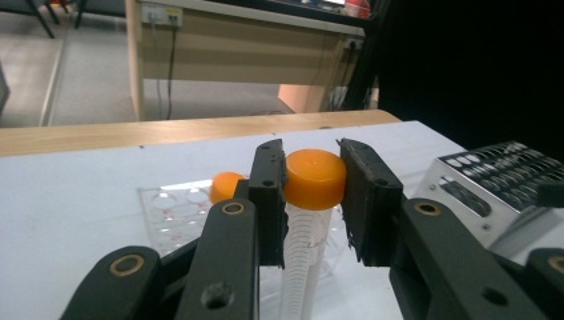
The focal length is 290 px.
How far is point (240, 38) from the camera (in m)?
1.513
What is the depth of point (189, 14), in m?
1.350
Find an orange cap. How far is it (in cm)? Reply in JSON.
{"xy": [314, 190], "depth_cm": 9.5}
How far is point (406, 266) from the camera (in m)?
0.073
